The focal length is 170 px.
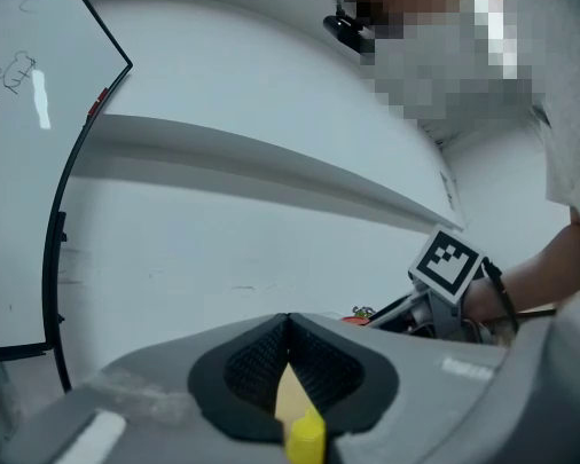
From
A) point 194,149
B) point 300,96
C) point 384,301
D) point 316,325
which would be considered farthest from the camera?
point 384,301

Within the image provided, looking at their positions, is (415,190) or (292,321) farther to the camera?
(415,190)

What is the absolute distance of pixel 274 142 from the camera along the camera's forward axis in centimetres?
56.7

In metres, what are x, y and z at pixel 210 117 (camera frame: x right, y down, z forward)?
(-0.257, -0.374, 0.464)

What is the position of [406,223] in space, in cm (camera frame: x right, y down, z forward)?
(94.5, -6.0, 125.9)

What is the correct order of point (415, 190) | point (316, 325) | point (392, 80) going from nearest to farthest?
point (316, 325) < point (415, 190) < point (392, 80)

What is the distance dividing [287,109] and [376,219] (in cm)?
82.3

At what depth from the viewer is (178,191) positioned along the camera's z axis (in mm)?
529

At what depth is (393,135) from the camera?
1.17 m

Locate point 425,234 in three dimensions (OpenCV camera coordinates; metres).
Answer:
(1.330, 0.030, 1.455)

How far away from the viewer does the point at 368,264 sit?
921mm

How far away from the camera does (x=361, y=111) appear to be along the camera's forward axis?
98.9 cm

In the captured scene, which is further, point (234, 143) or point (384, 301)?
point (384, 301)

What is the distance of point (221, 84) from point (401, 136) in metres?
1.52

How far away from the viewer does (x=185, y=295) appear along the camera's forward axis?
48.2cm

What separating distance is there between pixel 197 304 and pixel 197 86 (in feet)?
2.50

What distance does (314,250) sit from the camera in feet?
2.49

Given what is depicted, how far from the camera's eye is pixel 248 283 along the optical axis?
1.939ft

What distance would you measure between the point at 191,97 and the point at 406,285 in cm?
158.1

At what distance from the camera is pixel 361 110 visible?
0.99m

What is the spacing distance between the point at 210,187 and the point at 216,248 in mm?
227

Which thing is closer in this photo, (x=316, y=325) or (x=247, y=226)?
(x=316, y=325)

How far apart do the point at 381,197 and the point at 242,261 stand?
3.041 feet
